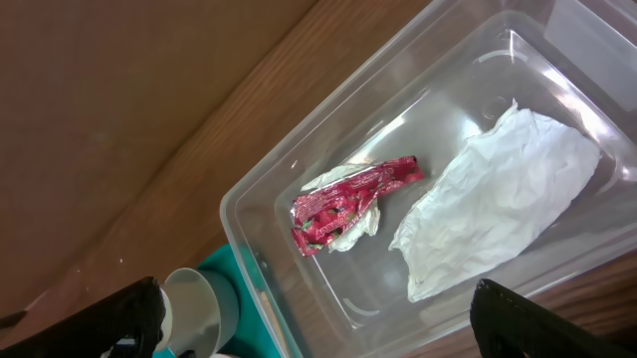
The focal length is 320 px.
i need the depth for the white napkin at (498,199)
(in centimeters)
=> The depth is 26.7 centimeters.
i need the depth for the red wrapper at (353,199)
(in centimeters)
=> The depth is 30.9 centimeters.
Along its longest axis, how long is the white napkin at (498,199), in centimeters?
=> Somewhere around 17.9 centimeters.
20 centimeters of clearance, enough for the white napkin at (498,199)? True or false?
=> True.
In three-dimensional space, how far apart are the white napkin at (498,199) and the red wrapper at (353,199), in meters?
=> About 0.123 meters, straight-line.
